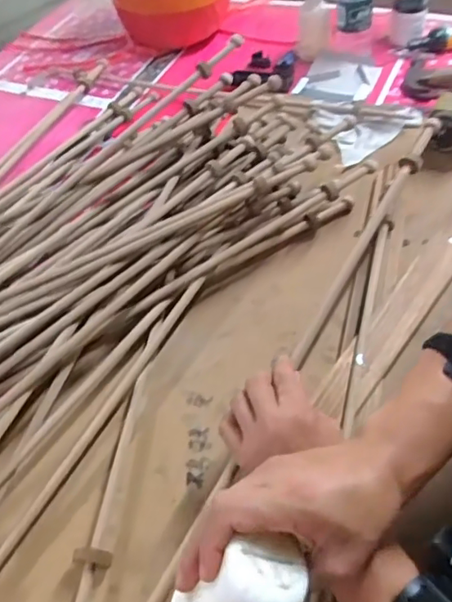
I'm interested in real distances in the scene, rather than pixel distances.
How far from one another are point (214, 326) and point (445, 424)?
1.070 ft

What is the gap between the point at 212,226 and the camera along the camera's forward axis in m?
0.658

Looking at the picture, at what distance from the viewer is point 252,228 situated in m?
0.686

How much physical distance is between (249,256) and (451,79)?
18.25 inches

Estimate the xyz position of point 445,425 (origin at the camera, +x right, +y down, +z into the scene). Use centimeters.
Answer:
(15.1, 8.6, 39.0)

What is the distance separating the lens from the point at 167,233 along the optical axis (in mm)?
621

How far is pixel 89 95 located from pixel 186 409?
2.114 feet

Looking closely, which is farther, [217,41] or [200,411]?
[217,41]

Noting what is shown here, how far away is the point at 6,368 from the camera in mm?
598

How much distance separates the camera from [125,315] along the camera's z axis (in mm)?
631

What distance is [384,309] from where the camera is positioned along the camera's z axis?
625mm

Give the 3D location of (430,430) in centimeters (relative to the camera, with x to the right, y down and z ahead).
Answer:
(14.1, 8.9, 39.0)

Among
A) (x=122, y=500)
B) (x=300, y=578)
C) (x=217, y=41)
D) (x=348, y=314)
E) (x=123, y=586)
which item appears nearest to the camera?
(x=300, y=578)

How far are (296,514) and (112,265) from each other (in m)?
0.356

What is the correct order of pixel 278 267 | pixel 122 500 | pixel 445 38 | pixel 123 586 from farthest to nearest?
1. pixel 445 38
2. pixel 278 267
3. pixel 122 500
4. pixel 123 586

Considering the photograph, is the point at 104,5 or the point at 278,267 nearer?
the point at 278,267

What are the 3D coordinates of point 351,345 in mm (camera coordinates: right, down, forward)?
(133, 47, 602)

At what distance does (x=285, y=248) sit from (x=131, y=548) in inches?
15.16

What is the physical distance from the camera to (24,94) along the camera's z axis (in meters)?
1.030

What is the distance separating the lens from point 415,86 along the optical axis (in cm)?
87.4

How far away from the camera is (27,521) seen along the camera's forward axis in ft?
1.802

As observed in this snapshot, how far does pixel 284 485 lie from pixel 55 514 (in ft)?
0.966
